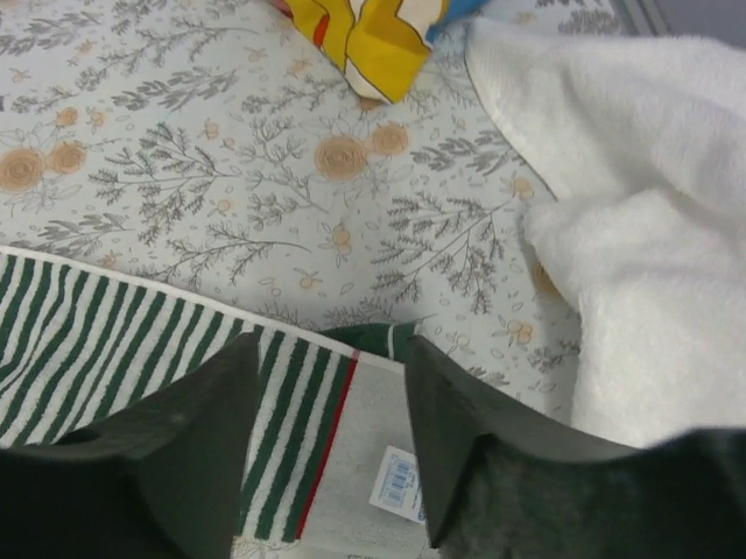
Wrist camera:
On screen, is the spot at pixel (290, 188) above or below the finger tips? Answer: Above
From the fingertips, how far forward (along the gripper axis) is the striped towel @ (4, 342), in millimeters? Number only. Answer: 118
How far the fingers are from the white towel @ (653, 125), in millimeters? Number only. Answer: 263
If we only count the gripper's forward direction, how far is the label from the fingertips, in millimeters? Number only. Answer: 16
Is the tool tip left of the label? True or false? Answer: True
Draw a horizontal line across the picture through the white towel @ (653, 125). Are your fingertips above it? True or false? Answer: False
